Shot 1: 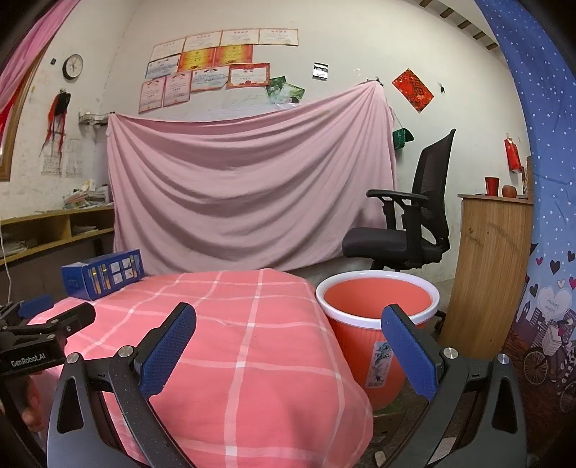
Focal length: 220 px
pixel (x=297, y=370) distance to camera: 19.5 cm
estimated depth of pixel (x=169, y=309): 31.4 cm
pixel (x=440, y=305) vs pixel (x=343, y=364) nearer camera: pixel (x=343, y=364)
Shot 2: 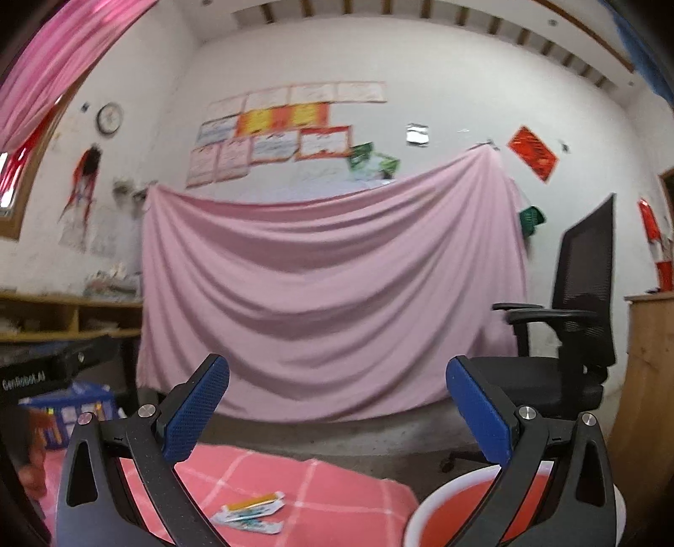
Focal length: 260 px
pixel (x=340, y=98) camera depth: 119.1 cm
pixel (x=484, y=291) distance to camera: 95.9 cm
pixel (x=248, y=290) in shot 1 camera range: 43.9 cm
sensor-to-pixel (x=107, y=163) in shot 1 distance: 108.2 cm
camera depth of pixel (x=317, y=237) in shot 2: 104.8 cm
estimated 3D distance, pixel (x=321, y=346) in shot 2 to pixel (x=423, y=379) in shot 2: 44.0 cm
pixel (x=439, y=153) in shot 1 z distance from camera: 74.2 cm
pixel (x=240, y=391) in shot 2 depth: 97.9 cm
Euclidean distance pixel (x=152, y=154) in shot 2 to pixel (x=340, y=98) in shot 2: 128.6 cm
